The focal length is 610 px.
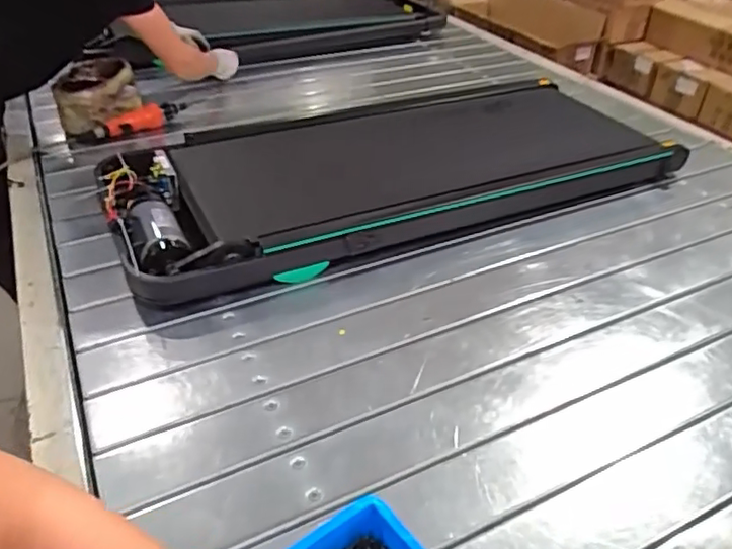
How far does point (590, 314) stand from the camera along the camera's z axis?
1.00 meters

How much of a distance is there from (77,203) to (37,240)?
11.5 centimetres

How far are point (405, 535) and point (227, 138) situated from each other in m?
0.96

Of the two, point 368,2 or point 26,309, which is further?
point 368,2

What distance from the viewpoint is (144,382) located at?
857mm

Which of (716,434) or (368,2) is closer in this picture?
(716,434)

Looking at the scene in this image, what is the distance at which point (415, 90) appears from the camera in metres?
1.72

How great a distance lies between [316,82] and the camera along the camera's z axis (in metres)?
1.74

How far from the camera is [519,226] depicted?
1186 millimetres

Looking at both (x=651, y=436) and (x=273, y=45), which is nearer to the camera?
(x=651, y=436)

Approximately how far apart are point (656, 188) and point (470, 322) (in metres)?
0.60

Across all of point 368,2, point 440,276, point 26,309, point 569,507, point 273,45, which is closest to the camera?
point 569,507

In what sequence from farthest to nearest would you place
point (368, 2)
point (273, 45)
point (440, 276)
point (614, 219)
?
point (368, 2), point (273, 45), point (614, 219), point (440, 276)

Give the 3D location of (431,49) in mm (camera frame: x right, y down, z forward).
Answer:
(218, -744, 2016)

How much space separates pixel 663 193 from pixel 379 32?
3.511 feet

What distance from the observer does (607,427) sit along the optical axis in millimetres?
817

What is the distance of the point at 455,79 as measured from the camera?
178.7 centimetres

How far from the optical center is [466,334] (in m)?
0.95

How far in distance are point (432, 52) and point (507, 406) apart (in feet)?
4.87

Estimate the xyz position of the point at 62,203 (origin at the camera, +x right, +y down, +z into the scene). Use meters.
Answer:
(-0.573, -0.135, 1.154)

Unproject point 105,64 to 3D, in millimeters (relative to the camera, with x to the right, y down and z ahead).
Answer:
(-597, -482, 1400)

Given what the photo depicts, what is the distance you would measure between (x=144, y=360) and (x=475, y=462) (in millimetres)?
490

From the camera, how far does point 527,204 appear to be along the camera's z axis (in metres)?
1.18
